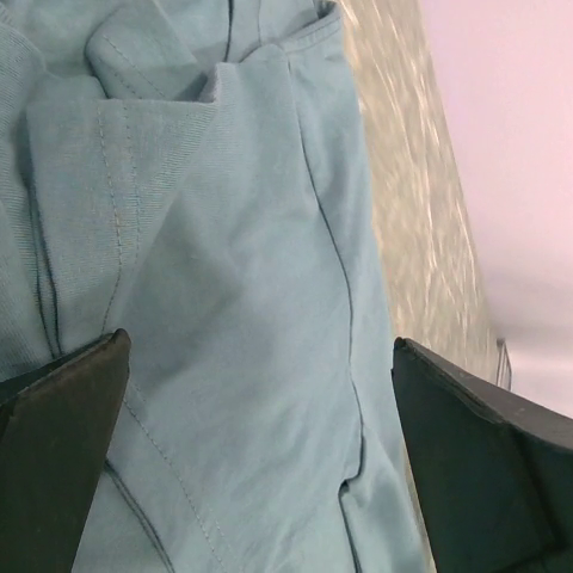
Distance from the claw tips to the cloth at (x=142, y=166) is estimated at 6.9 cm.
